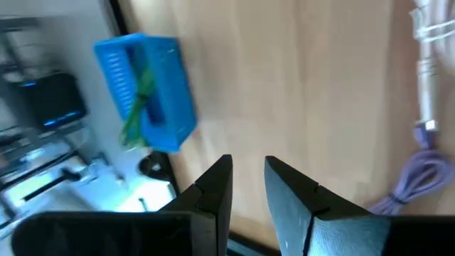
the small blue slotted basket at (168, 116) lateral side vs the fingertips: Left
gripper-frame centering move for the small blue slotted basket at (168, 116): Left 88 millimeters, then down 28 millimeters
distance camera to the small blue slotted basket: 289 millimeters
